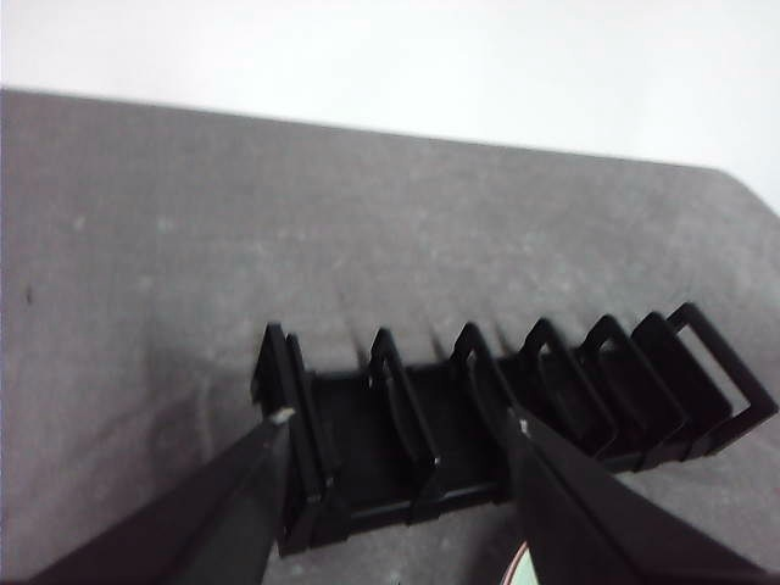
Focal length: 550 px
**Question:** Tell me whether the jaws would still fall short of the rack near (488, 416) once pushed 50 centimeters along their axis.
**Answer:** No

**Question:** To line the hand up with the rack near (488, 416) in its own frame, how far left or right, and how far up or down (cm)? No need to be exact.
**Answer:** right 7, down 16

